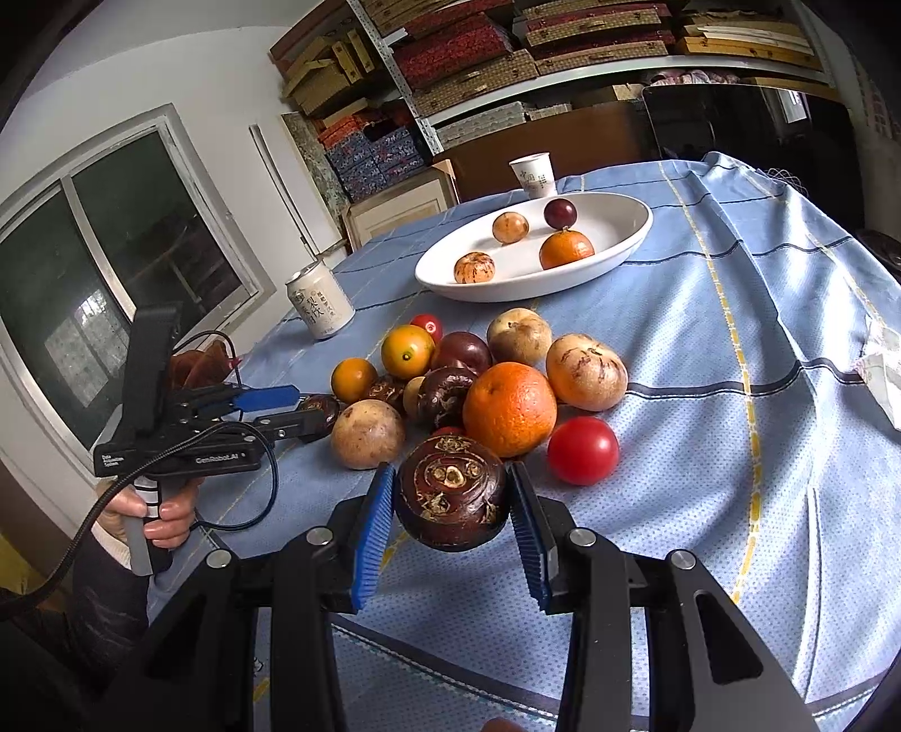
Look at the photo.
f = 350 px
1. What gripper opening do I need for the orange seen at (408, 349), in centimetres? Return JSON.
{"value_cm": 3.5}
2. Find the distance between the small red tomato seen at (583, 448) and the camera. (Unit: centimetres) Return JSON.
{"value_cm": 13.6}
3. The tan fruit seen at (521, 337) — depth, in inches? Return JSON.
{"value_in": 8.2}
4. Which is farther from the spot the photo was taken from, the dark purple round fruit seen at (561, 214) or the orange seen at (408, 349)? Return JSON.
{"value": "dark purple round fruit"}
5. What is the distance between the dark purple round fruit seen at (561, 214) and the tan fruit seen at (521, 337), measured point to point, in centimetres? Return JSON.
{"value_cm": 23.4}
